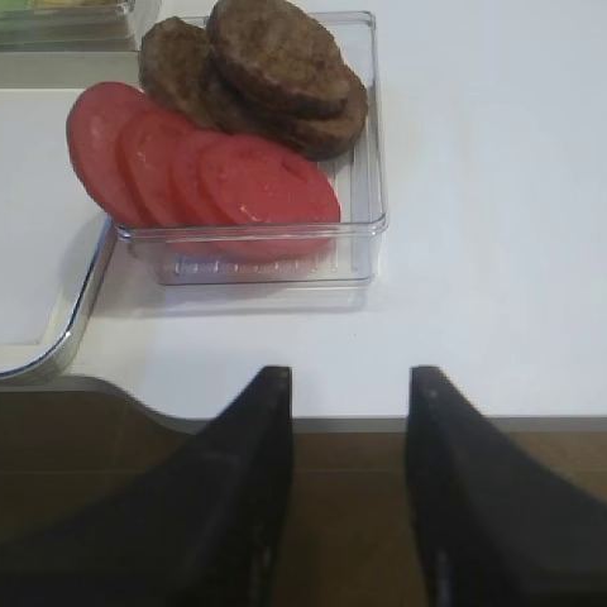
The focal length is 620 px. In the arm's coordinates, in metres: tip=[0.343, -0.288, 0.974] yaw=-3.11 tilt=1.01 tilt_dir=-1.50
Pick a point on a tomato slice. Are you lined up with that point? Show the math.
Tomato slice: at (259, 182)
Spot straight below the gripper: (371, 577)
Offset right in the picture ≈ -0.054 m
Offset up in the picture ≈ 0.190 m
Picture right, in the arm's axes = (cos(yaw), sin(yaw)) = (cos(-3.11), sin(-3.11)) = (-1.000, -0.032)
Picture up, in the arm's axes = (-sin(yaw), cos(yaw)) = (0.032, -1.000)
Move = offset right × picture right + offset up × picture up = -0.054 × (-1.000, -0.032) + 0.190 × (0.032, -1.000) = (0.060, -0.188) m
Goal = tip + move = (0.343, -0.288) + (0.060, -0.188) = (0.403, -0.476) m
Length of the move = √(0.060² + (-0.188)²) = 0.197 m
Lined up (within 0.02 m)? 0.197 ≥ 0.02, so no
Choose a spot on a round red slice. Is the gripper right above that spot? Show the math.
Round red slice: at (104, 106)
Spot straight below the gripper: (371, 577)
Offset right in the picture ≈ -0.125 m
Offset up in the picture ≈ 0.201 m
Picture right, in the arm's axes = (cos(yaw), sin(yaw)) = (cos(-3.11), sin(-3.11)) = (-1.000, -0.032)
Picture up, in the arm's axes = (-sin(yaw), cos(yaw)) = (0.032, -1.000)
Move = offset right × picture right + offset up × picture up = -0.125 × (-1.000, -0.032) + 0.201 × (0.032, -1.000) = (0.131, -0.197) m
Goal = tip + move = (0.343, -0.288) + (0.131, -0.197) = (0.474, -0.485) m
Length of the move = √(0.131² + (-0.197)²) = 0.237 m
Lined up (within 0.02 m)? 0.237 ≥ 0.02, so no
